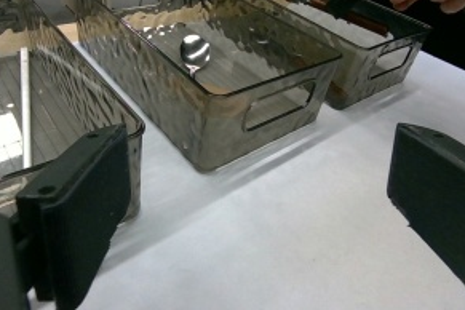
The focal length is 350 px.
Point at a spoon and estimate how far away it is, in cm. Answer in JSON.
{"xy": [194, 48], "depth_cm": 39.5}
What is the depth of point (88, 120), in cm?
27.6
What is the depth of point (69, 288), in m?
0.065
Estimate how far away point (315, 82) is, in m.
0.306
